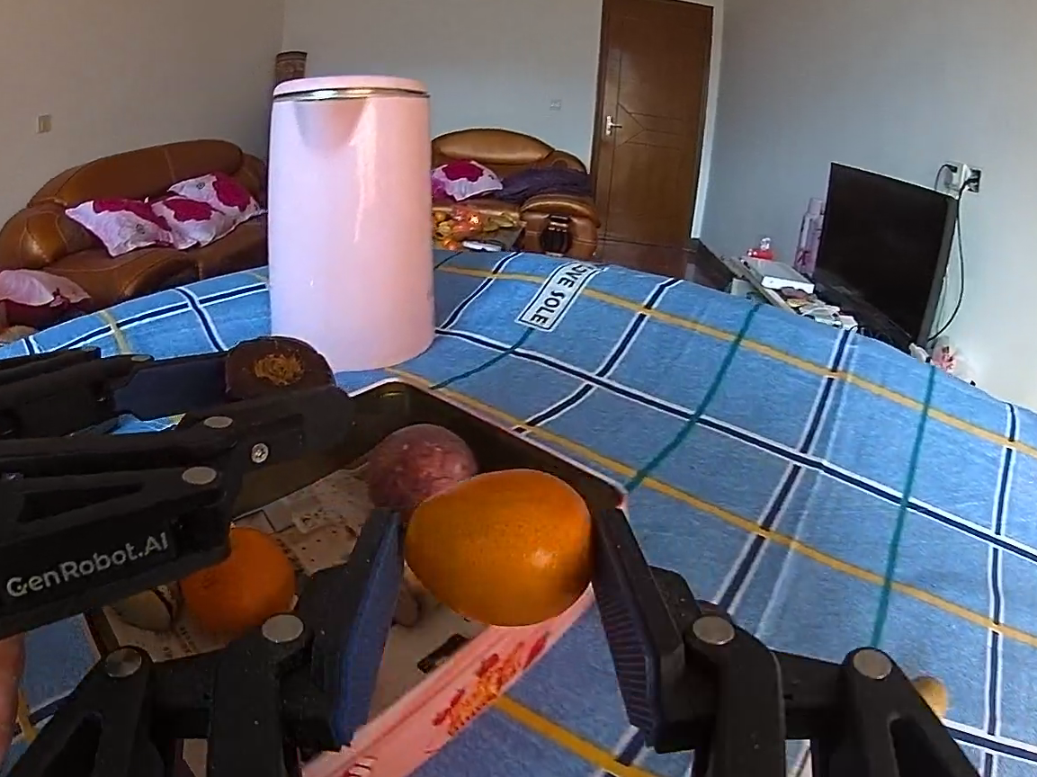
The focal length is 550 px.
1. Which word should not go in the gap of 'in real life, the pink container located at (348,140) is ___ than the orange fruit located at (497,546)', smaller or bigger? Return JSON.
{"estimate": "smaller"}
2. Is the orange fruit located at (497,546) less likely than the pink container located at (348,140) to fit entirely within the robot hand? Return JSON.
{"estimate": "no"}
